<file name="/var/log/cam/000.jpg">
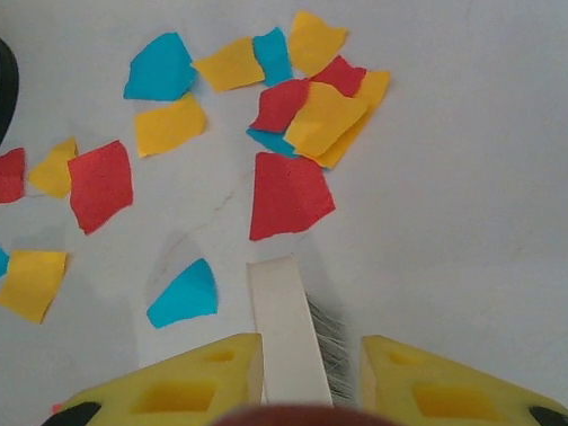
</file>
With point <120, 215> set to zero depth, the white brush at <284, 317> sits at -154mm.
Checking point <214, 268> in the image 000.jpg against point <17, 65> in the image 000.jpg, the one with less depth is point <214, 268> in the image 000.jpg.
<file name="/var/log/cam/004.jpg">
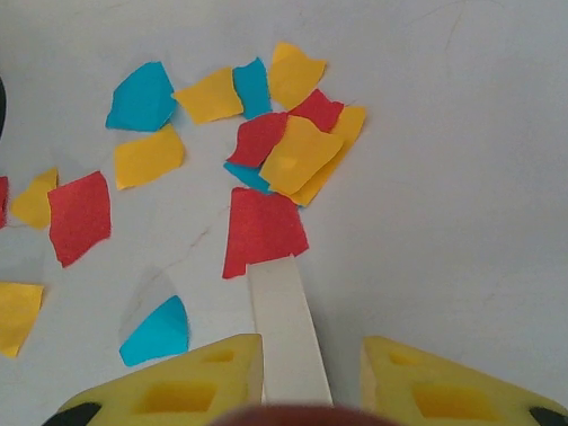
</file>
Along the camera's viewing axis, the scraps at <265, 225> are 287mm out.
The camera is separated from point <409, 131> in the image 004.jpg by 280mm.
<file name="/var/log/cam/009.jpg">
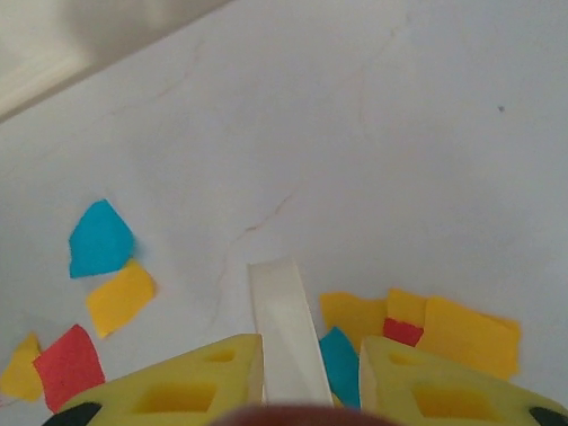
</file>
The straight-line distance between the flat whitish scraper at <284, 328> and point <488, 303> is 152mm.
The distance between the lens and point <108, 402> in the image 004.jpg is 67mm.
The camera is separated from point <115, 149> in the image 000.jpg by 346mm.
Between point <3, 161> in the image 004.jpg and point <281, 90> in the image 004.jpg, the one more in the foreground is point <281, 90> in the image 004.jpg.
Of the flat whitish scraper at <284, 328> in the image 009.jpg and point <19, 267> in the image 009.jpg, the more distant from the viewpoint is point <19, 267> in the image 009.jpg.
